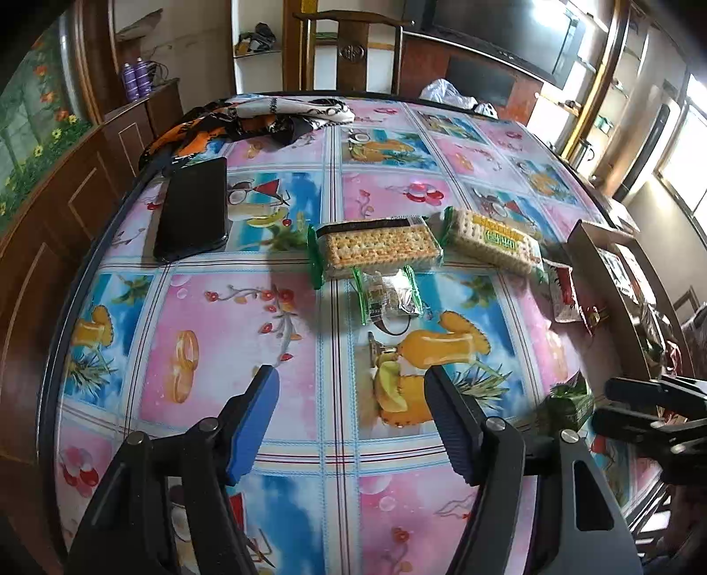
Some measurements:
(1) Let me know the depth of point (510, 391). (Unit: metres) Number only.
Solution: 0.167
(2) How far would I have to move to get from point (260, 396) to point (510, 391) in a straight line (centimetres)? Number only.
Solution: 17.1
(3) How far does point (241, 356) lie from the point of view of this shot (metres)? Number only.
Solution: 0.168
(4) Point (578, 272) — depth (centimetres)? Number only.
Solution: 24.6
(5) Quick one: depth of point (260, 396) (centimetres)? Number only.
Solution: 9.2
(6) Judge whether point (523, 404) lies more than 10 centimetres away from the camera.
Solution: yes
